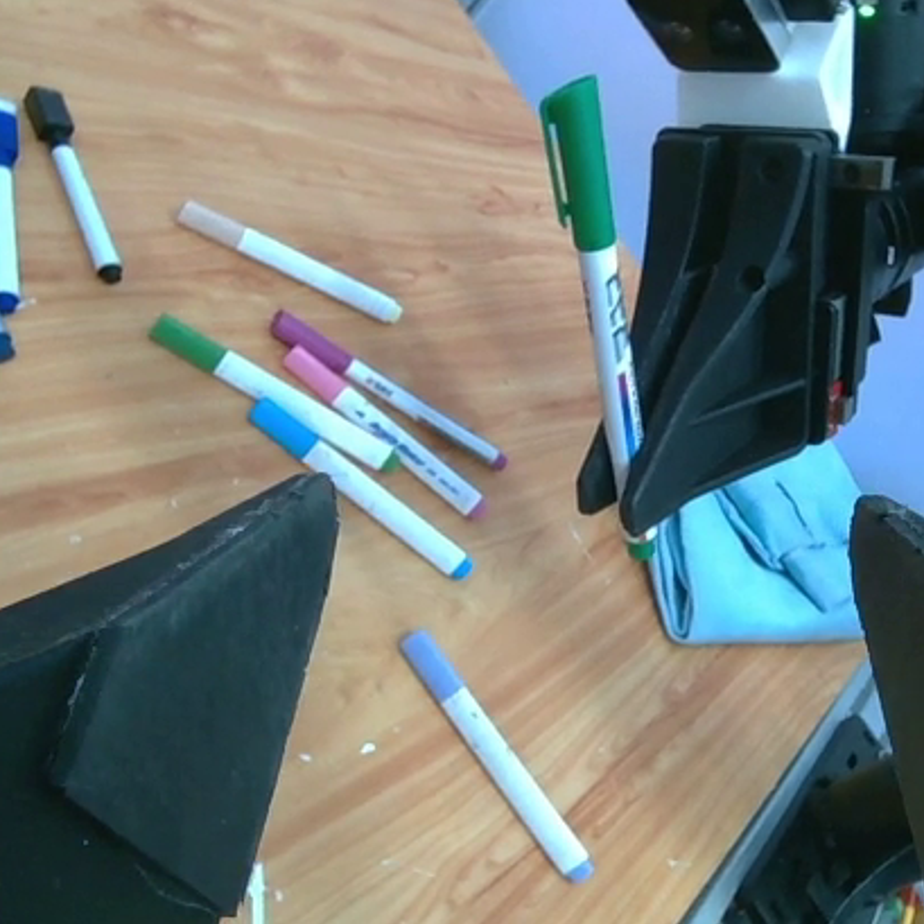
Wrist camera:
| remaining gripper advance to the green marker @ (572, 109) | 10.4 centimetres |
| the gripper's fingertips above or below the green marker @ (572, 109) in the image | below |
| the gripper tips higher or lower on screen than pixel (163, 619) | higher |
